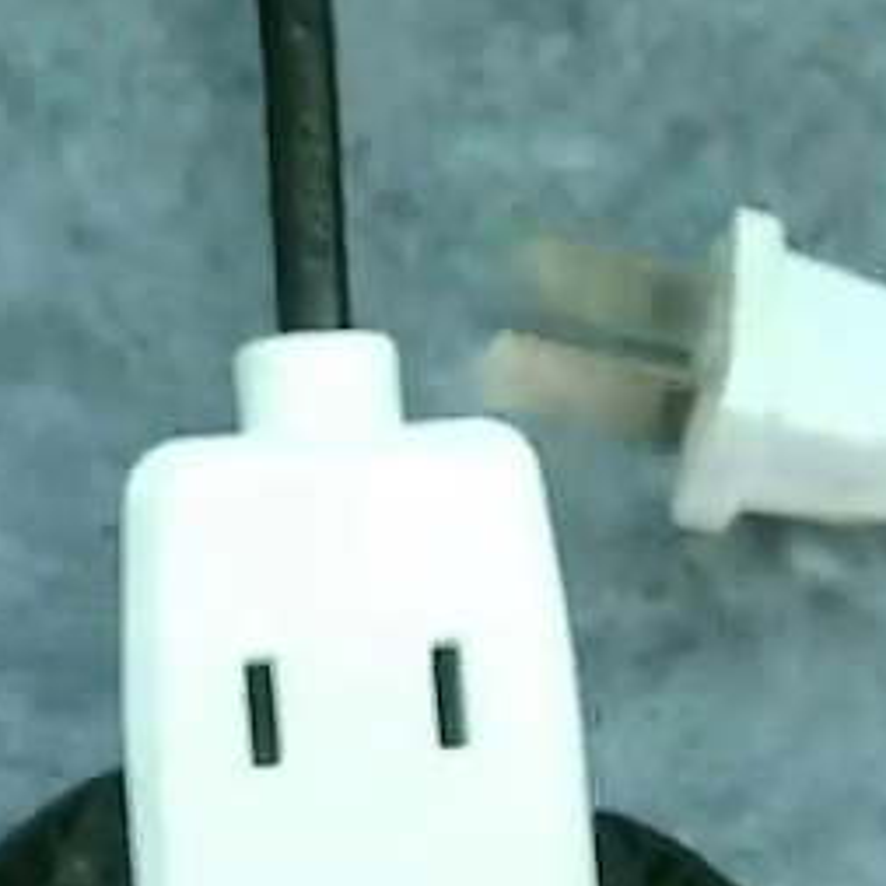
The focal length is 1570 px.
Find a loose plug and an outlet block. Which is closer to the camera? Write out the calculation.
Loose plug: at (845, 397), depth ≈ 14.0 cm
Outlet block: at (362, 712), depth ≈ 11.3 cm
Depths: 11.3 < 14.0
Closer: outlet block
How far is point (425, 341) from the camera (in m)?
0.159
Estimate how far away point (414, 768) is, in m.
0.113
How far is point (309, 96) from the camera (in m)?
0.130
